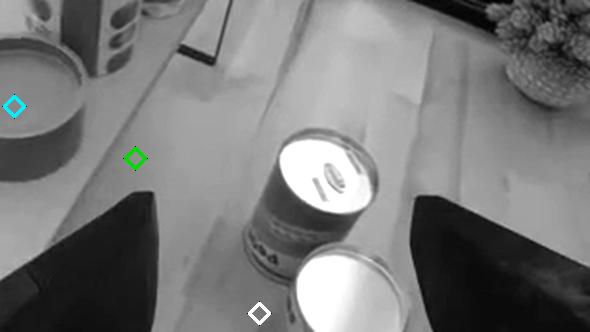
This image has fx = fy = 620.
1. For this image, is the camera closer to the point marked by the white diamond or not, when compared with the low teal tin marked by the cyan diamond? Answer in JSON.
{"answer": false}
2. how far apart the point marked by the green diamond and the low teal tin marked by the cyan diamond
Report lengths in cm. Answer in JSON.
{"answer_cm": 21.4}
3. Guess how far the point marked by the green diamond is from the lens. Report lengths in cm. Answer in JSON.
{"answer_cm": 48.2}
